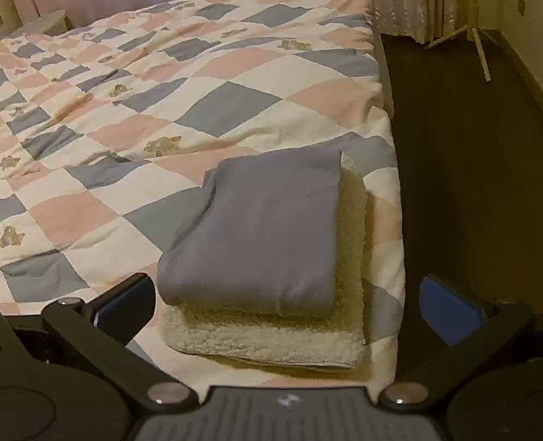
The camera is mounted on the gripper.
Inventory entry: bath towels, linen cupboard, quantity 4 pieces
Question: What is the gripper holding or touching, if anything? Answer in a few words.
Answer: Nothing that can be seen.

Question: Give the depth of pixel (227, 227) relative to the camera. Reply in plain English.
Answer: Estimated at 48.5 centimetres.

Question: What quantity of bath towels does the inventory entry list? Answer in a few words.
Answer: 4 pieces

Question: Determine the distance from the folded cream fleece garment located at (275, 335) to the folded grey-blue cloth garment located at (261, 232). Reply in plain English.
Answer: Looks like 11.9 centimetres.

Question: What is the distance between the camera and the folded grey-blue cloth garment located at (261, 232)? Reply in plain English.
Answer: Somewhere near 46.7 centimetres.

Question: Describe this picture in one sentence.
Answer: A folded grey-blue cloth lies on top of a folded cream fleecy one on a bed with a patterned cover, with two dark gripper parts at the bottom of the view.

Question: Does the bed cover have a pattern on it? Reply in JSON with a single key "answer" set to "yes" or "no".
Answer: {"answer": "yes"}

